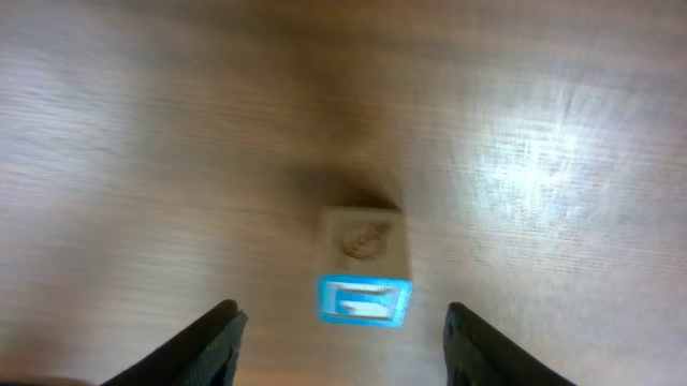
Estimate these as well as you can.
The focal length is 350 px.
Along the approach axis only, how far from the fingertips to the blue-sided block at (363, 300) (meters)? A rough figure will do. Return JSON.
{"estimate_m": 0.02}
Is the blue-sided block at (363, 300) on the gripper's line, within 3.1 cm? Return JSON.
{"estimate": true}
